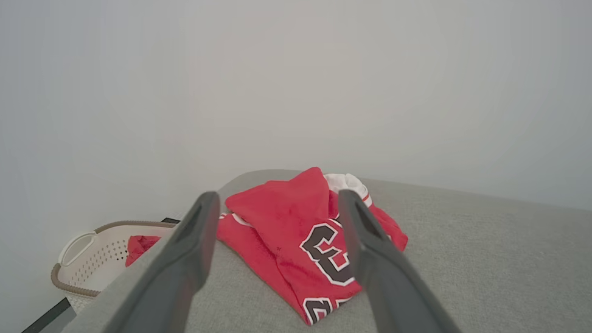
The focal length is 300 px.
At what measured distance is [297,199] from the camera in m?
0.376

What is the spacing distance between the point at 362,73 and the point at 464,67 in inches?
7.58

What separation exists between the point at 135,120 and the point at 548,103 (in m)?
0.942

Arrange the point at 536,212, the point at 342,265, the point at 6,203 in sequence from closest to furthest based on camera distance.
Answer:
the point at 342,265
the point at 536,212
the point at 6,203

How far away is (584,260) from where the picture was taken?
307mm

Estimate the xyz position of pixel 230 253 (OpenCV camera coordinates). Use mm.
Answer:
(-77, 101, 350)

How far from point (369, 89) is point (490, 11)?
251 mm

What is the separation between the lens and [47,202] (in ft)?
1.863

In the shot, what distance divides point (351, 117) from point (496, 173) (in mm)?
333

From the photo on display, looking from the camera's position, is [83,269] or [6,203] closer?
[6,203]

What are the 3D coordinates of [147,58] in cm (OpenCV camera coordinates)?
(-38.0, -27.5, 72.8)

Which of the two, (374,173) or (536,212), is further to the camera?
(374,173)

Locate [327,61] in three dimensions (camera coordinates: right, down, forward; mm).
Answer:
(66, -225, 631)

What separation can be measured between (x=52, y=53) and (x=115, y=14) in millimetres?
195

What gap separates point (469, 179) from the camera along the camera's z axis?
0.672 m

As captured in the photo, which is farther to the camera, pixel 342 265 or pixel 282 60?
pixel 282 60

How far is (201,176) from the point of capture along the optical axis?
854 mm

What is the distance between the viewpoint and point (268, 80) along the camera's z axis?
2.238 feet

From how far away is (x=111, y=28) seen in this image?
2.152ft

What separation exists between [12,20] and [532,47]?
3.026 ft

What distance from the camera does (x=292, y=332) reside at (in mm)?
264

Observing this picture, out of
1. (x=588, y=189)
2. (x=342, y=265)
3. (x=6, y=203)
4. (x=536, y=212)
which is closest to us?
(x=342, y=265)

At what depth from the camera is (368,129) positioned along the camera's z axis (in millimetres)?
676
